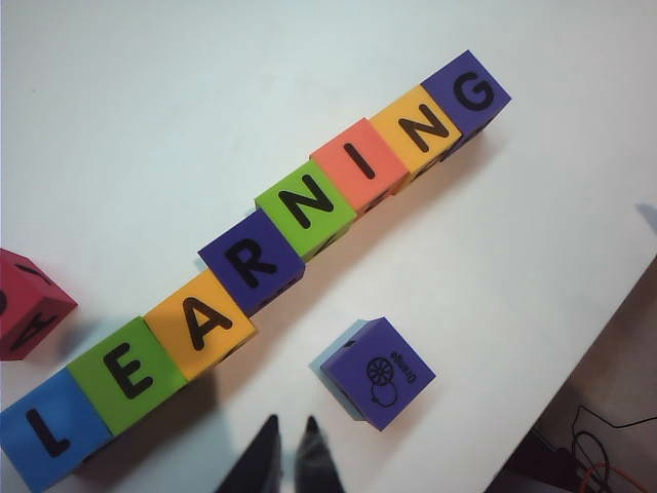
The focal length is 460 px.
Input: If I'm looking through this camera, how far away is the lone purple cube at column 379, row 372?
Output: About 297 millimeters
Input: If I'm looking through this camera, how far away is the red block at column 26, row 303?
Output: About 280 millimeters
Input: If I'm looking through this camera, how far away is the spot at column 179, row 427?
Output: About 323 millimeters
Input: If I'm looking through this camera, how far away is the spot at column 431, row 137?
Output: About 337 millimeters
